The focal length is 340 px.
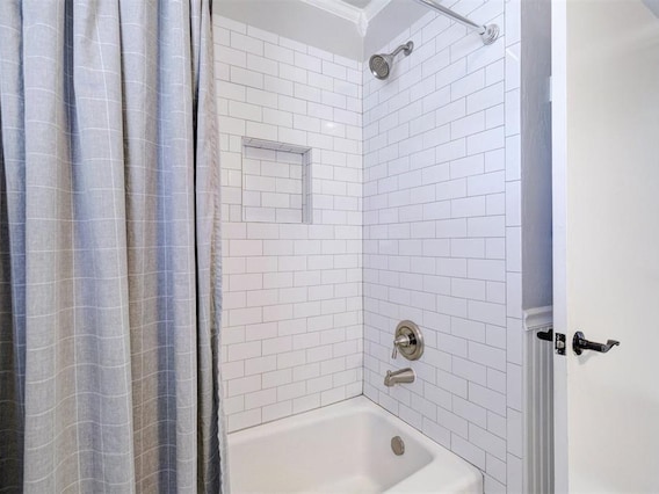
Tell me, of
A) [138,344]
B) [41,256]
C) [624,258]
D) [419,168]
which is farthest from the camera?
[419,168]

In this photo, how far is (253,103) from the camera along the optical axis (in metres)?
1.58

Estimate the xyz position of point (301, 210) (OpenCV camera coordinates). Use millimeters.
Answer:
(-150, -194, 1787)

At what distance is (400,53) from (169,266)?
1.43 metres

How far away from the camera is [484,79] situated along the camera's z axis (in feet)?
4.05

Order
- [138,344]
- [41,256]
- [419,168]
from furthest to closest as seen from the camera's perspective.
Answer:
[419,168] → [138,344] → [41,256]

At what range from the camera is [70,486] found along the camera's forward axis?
74cm

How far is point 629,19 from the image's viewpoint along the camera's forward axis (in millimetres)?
1196

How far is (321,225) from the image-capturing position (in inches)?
69.1

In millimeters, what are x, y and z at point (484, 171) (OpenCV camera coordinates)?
(573, -281, 1241)

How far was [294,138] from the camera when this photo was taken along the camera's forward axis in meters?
1.68

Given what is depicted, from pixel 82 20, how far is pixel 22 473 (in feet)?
3.27

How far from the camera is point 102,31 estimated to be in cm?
75

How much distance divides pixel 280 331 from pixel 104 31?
1.30 meters

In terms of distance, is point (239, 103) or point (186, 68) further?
point (239, 103)

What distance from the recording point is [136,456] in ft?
2.71

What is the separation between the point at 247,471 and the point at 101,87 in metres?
1.53

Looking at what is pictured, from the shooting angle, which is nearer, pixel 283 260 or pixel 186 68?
pixel 186 68

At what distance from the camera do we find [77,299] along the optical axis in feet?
2.52

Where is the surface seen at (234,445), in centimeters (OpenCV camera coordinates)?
(-41, 87, 148)

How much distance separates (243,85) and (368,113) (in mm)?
668

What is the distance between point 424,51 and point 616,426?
1.61 m

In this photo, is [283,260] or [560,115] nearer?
[560,115]
